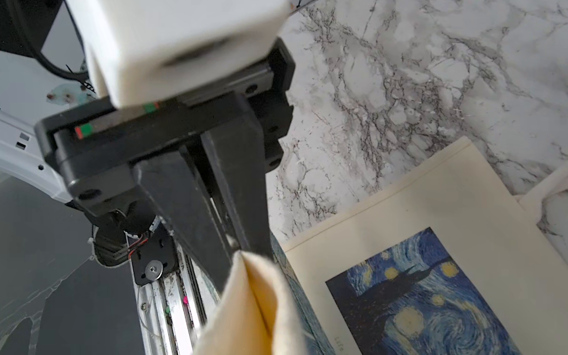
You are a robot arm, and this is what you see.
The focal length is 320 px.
### Between point (x=525, y=32) and point (x=452, y=140), what's the distance?
A. 188 mm B. 123 mm
A.

### Between point (x=8, y=167) and point (x=480, y=48), what's the distance?
A. 298 mm B. 616 mm
B.

### Between point (x=183, y=8) and point (x=482, y=318), what's the distance?
A. 409 mm B. 726 mm
A.

### How much distance separates the camera from point (x=183, y=8)?
A. 51 mm B. 11 mm C. 24 mm D. 108 mm
A.

### depth of point (x=482, y=318)
A. 347 mm B. 165 mm C. 37 mm D. 78 mm
A.

